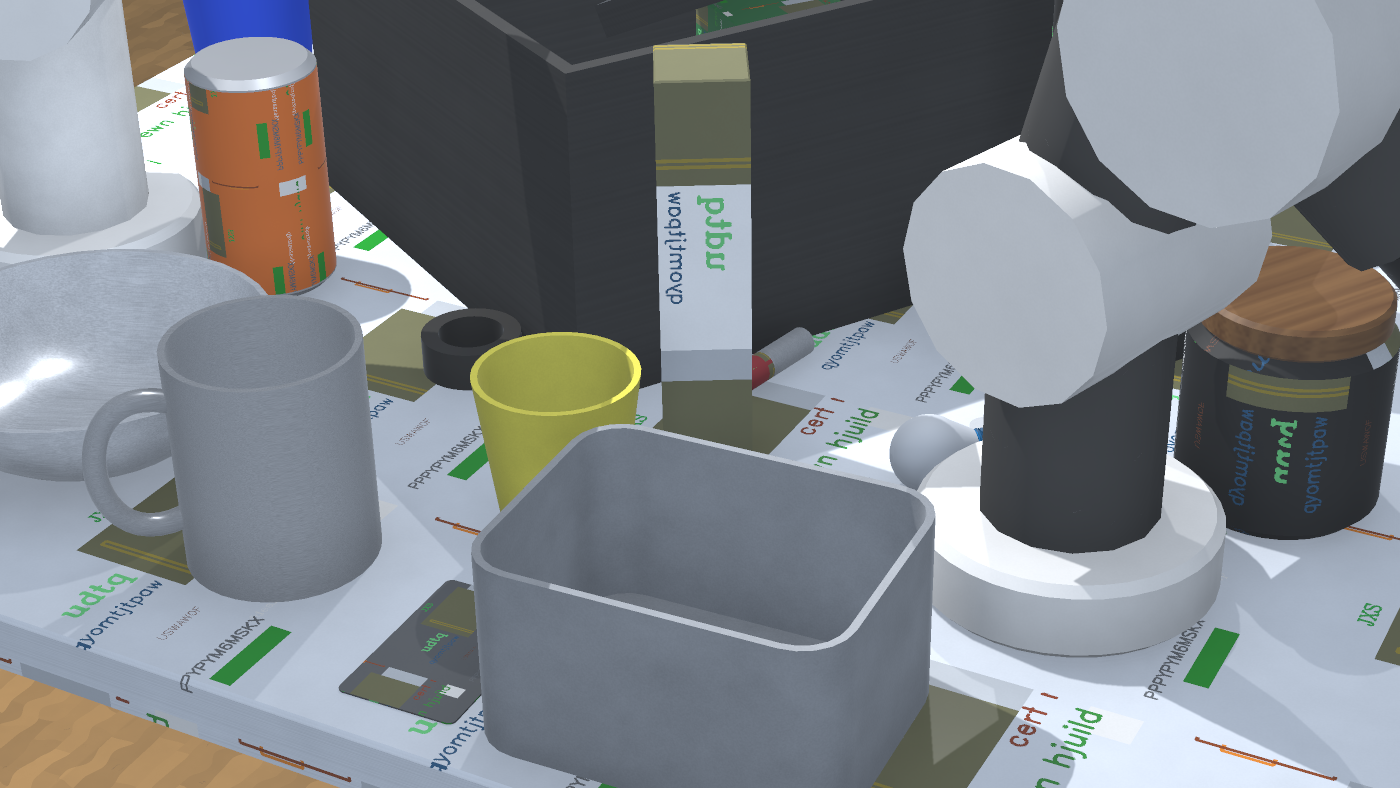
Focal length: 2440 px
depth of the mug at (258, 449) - 98.7 centimeters
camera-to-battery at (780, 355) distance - 117.8 centimeters
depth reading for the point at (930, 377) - 118.1 centimeters
